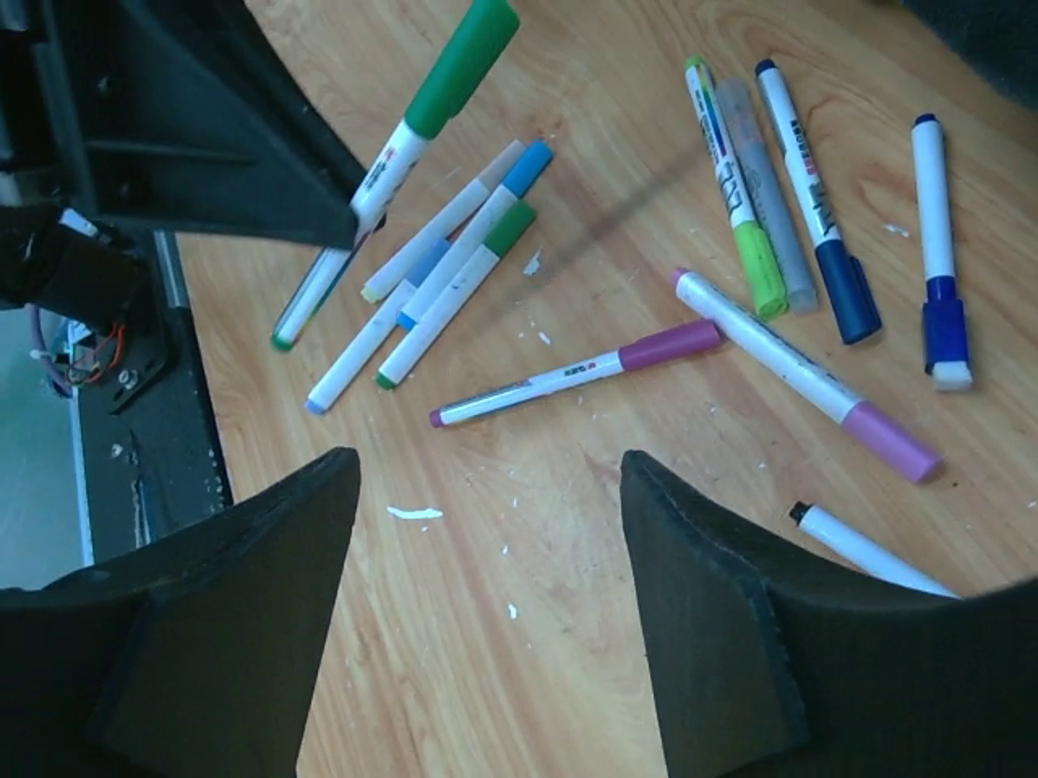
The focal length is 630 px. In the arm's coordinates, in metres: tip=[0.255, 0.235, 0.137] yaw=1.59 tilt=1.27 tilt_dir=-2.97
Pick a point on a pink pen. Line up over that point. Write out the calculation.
Pink pen: at (698, 336)
Going straight down, the gripper lands at: (636, 535)
Gap right in the picture: about 0.034 m
Gap up in the picture: about 0.076 m
Picture right, in the arm's axes = (cos(yaw), sin(yaw)) = (cos(1.59), sin(1.59)) = (-0.019, 1.000)
Picture up, in the arm's axes = (-sin(yaw), cos(yaw)) = (-1.000, -0.019)
Move = gap right * picture right + gap up * picture up = 0.034 * (-0.019, 1.000) + 0.076 * (-1.000, -0.019) = (-0.077, 0.033) m
Goal = tip + move = (0.255, 0.235) + (-0.077, 0.033) = (0.178, 0.268) m
Length of the move = sqrt((-0.077)^2 + 0.033^2) = 0.084 m
Lined up before moving (within 0.02 m)? 0.084 >= 0.02, so no
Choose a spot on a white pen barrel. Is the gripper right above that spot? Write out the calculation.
White pen barrel: at (928, 136)
Going straight down, the gripper lands at: (636, 535)
Gap right in the picture: about 0.130 m
Gap up in the picture: about 0.139 m
Picture right, in the arm's axes = (cos(yaw), sin(yaw)) = (cos(1.59), sin(1.59)) = (-0.019, 1.000)
Picture up, in the arm's axes = (-sin(yaw), cos(yaw)) = (-1.000, -0.019)
Move = gap right * picture right + gap up * picture up = 0.130 * (-0.019, 1.000) + 0.139 * (-1.000, -0.019) = (-0.141, 0.127) m
Goal = tip + move = (0.255, 0.235) + (-0.141, 0.127) = (0.114, 0.362) m
Length of the move = sqrt((-0.141)^2 + 0.127^2) = 0.190 m
Lined up (within 0.02 m)? 0.190 >= 0.02, so no
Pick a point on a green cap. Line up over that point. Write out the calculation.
Green cap: at (488, 25)
Going straight down, the gripper lands at: (636, 535)
Gap right in the picture: about 0.015 m, after correcting for the viewing angle (in raw pixels, the point is left of the landing spot)
Gap up in the picture: about 0.102 m
Picture right, in the arm's axes = (cos(yaw), sin(yaw)) = (cos(1.59), sin(1.59)) = (-0.019, 1.000)
Picture up, in the arm's axes = (-sin(yaw), cos(yaw)) = (-1.000, -0.019)
Move = gap right * picture right + gap up * picture up = 0.015 * (-0.019, 1.000) + 0.102 * (-1.000, -0.019) = (-0.102, 0.013) m
Goal = tip + move = (0.255, 0.235) + (-0.102, 0.013) = (0.153, 0.248) m
Length of the move = sqrt((-0.102)^2 + 0.013^2) = 0.103 m
Lined up before moving (within 0.02 m)? 0.103 >= 0.02, so no
